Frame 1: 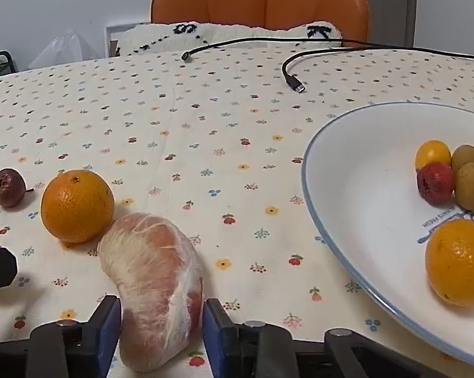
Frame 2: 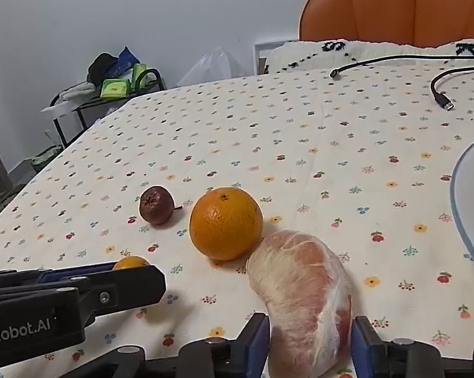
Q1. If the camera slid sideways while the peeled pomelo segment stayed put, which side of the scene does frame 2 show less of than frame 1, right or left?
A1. right

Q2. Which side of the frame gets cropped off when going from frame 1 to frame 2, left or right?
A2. right

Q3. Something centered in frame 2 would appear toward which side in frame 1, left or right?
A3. left

